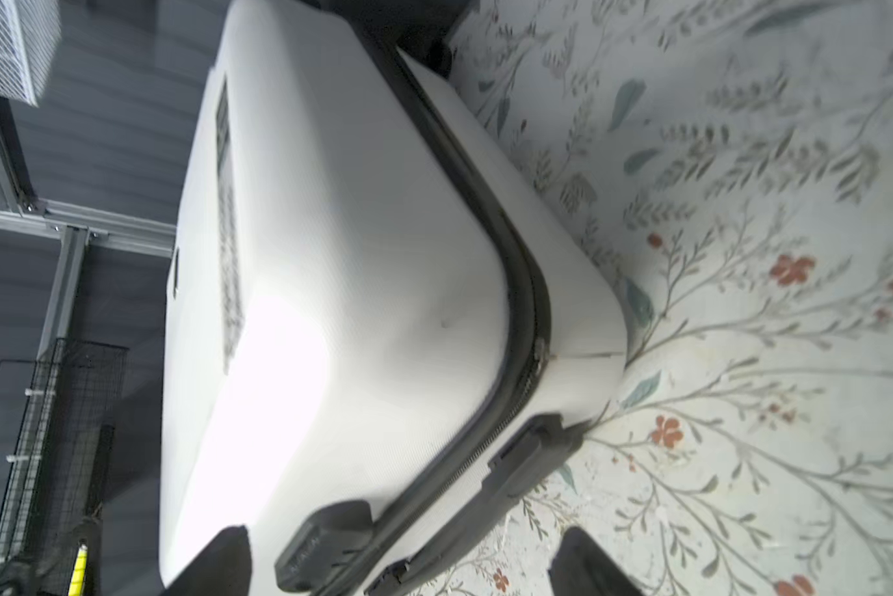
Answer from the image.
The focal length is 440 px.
* **in-hand camera vertical offset from the tool axis to the suitcase near (396, 337):** up by 1.1cm
* **the suitcase near (396, 337) axial distance ahead of gripper:** 6.5cm
